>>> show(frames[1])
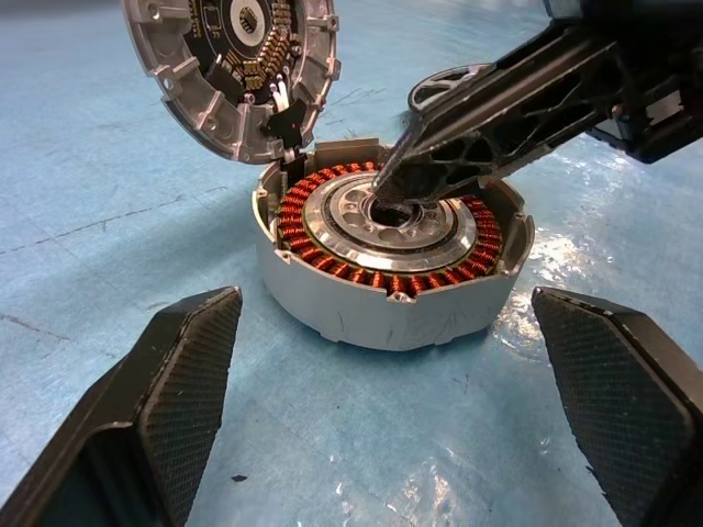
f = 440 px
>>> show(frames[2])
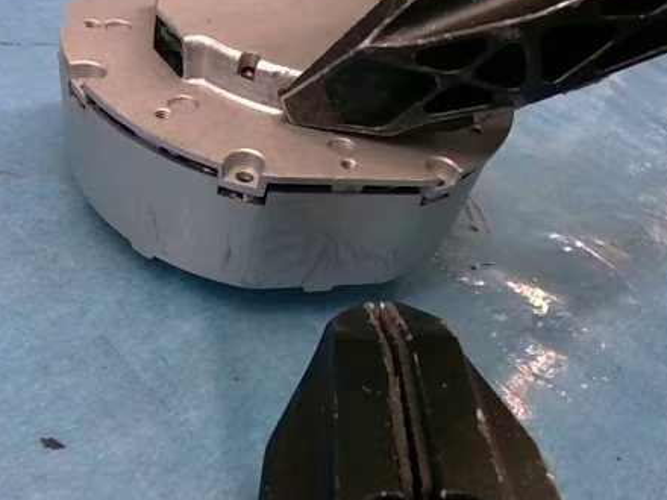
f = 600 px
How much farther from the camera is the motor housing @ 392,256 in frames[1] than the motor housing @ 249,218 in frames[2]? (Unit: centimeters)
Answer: 2.5 centimeters
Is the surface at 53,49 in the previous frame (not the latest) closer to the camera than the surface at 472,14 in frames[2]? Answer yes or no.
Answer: no
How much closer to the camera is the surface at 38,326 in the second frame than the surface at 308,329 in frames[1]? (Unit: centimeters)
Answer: 4.0 centimeters
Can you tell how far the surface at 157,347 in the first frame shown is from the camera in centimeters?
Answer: 7.2 centimeters
